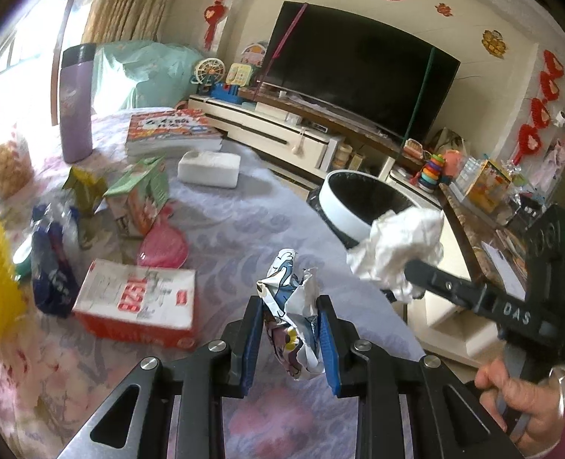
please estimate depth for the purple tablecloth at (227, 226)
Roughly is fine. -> About 23 centimeters.
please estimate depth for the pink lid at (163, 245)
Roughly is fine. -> About 18 centimeters.
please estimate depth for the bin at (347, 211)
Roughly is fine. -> About 27 centimeters.
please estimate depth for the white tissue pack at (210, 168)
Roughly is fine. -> About 27 centimeters.
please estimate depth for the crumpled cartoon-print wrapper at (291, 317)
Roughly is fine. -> About 10 centimeters.
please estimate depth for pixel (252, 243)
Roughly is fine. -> About 22 centimeters.
